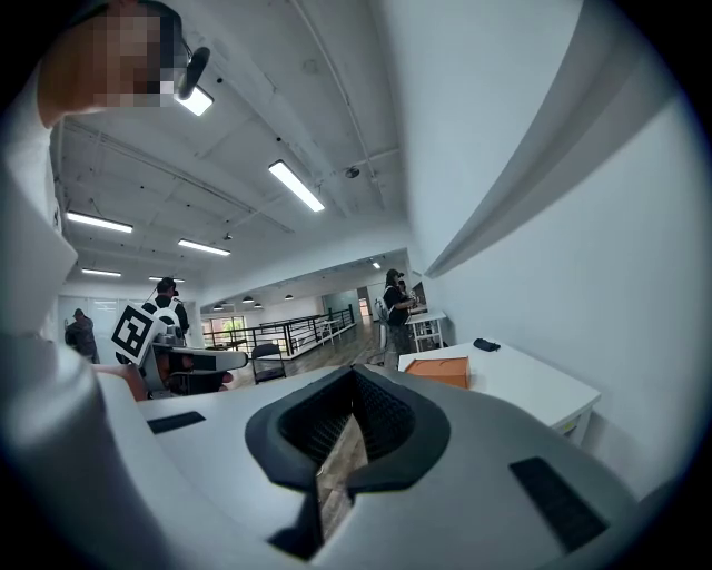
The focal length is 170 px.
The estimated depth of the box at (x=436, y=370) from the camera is 0.57 metres.
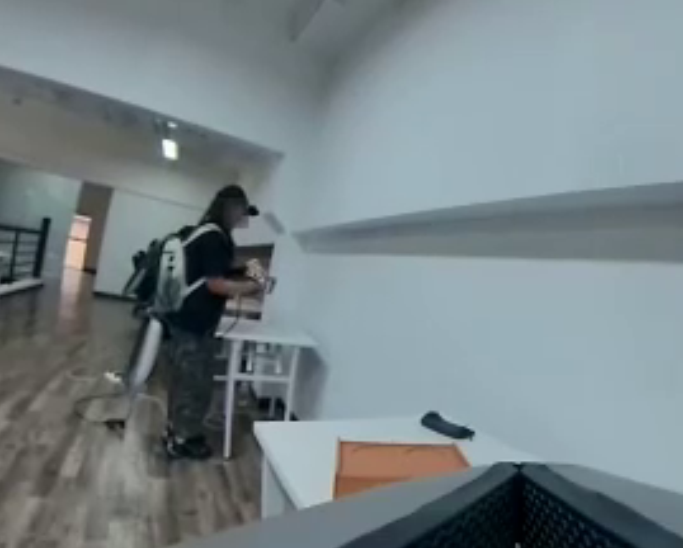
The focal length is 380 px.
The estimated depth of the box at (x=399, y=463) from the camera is 0.68 metres.
